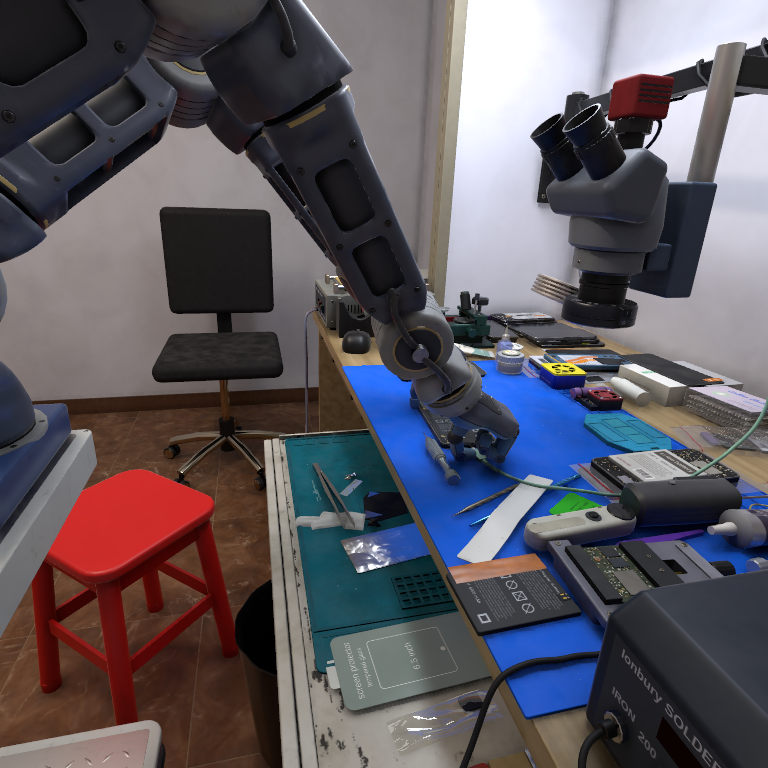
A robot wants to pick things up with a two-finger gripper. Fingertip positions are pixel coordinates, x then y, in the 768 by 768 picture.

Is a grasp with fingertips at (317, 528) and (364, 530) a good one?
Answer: No

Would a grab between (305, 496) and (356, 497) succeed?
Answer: Yes

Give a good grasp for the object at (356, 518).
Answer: [[315, 495], [347, 496]]

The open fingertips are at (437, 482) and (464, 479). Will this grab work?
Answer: Yes

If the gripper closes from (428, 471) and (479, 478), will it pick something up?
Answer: No

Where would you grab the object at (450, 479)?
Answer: [[425, 476], [478, 485]]

